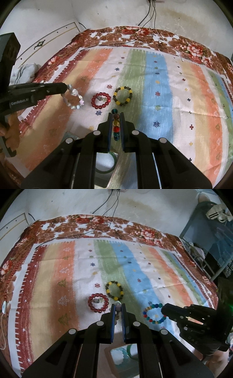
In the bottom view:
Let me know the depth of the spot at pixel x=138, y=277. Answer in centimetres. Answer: around 41.3 cm
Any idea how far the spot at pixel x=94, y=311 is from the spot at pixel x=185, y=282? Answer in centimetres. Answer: around 66.5 cm
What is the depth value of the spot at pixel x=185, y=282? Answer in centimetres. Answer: around 54.6 cm
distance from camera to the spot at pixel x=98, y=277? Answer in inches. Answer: around 13.8 in
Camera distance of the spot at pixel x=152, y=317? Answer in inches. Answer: around 12.1 in
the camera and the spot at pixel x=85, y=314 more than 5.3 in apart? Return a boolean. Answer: true
